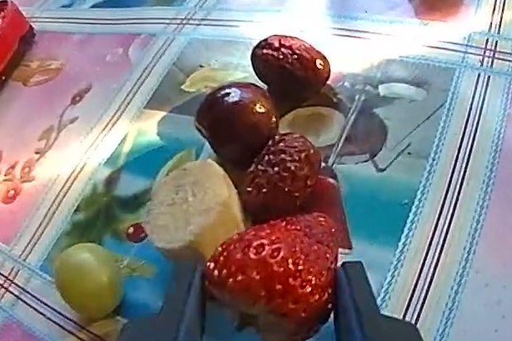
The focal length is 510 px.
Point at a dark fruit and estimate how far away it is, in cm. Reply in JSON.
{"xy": [237, 117], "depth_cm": 16.4}
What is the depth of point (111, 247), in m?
0.17
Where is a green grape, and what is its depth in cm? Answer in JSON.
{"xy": [88, 279], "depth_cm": 14.7}
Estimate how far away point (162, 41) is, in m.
0.24
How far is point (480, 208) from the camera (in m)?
0.14
